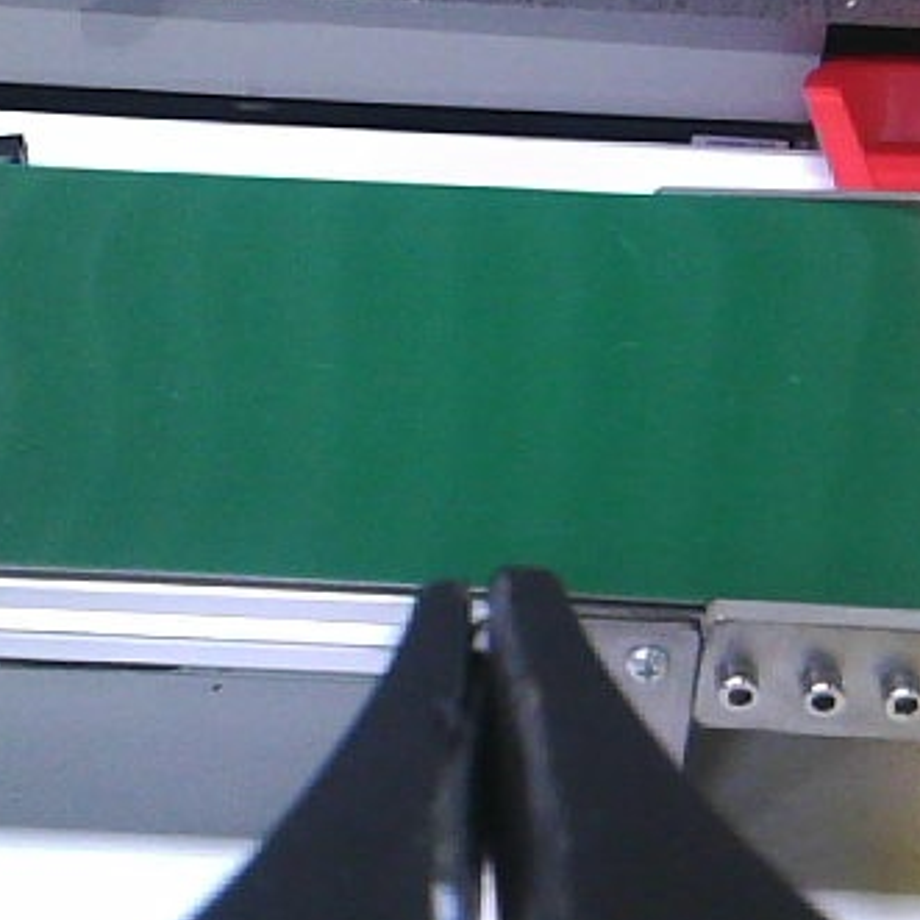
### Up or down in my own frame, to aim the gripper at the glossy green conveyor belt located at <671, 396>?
down

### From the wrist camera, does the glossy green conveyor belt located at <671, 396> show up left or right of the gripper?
right

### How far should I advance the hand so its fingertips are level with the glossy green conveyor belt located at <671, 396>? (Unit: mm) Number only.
169

